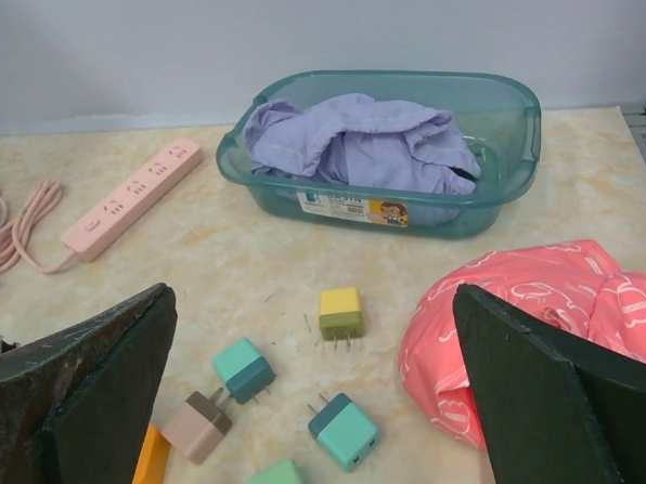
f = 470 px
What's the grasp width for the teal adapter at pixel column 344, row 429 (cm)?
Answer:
4.9 centimeters
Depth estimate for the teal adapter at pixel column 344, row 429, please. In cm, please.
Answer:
36.8 centimeters
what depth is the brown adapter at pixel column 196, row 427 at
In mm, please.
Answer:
389 millimeters
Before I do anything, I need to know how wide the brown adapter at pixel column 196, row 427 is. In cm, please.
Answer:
4.6 centimeters
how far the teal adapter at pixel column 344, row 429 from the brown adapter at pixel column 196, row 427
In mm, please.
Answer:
124 millimeters
